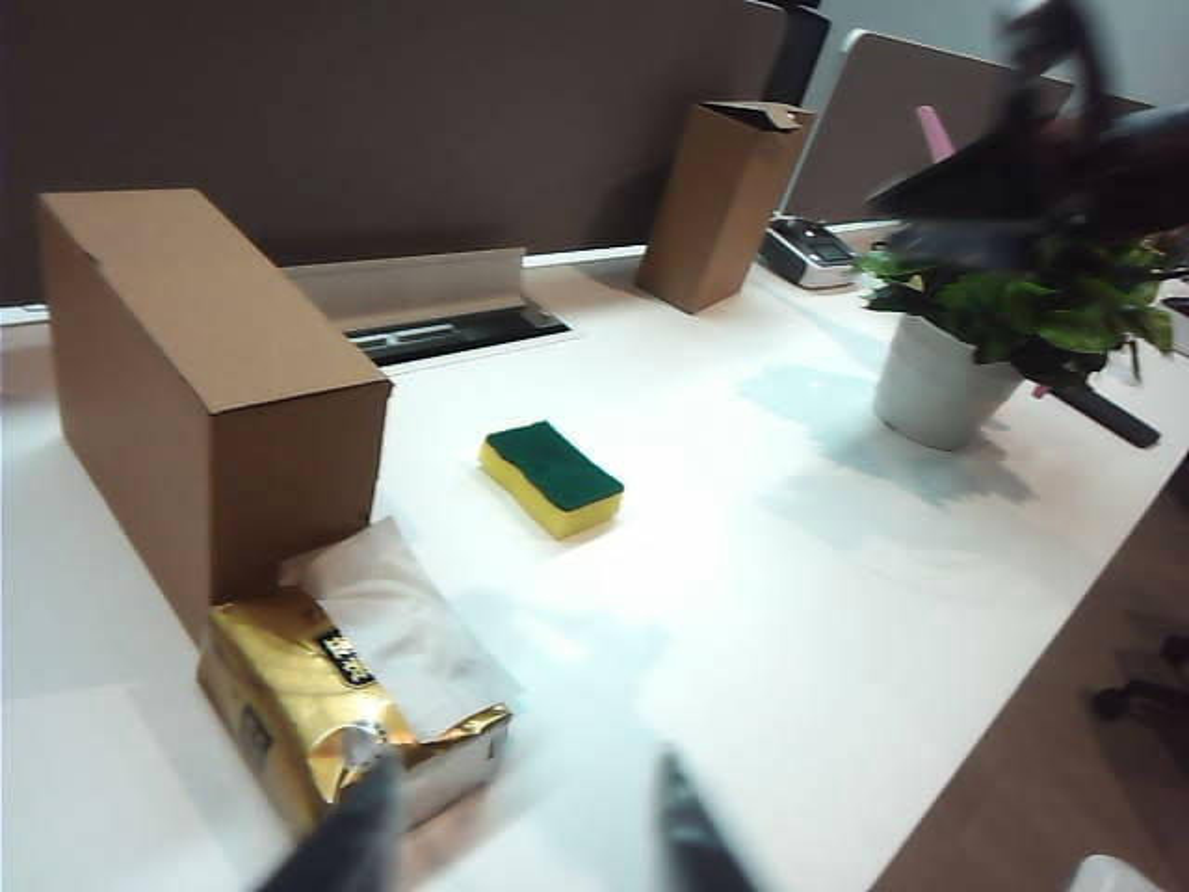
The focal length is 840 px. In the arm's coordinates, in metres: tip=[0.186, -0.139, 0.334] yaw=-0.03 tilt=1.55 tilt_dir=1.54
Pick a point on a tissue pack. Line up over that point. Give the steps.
Tissue pack: at (353, 707)
Where the gripper would land: below the image
Offset right in the image ≈ -0.064 m
Offset up in the image ≈ 0.218 m
Image right, in the arm's axes = (cos(yaw), sin(yaw)) = (cos(-0.03), sin(-0.03)) = (1.000, -0.030)
Image up, in the arm's axes = (-sin(yaw), cos(yaw)) = (0.030, 1.000)
Move = offset right * image right + offset up * image up = -0.064 * (1.000, -0.030) + 0.218 * (0.030, 1.000) = (-0.057, 0.220) m
Target = tip + move = (0.186, -0.139) + (-0.057, 0.220) = (0.129, 0.081) m
Length of the move = sqrt((-0.057)^2 + 0.220^2) = 0.227 m
Lined up before the move (within 0.02 m)? 0.227 >= 0.02, so no
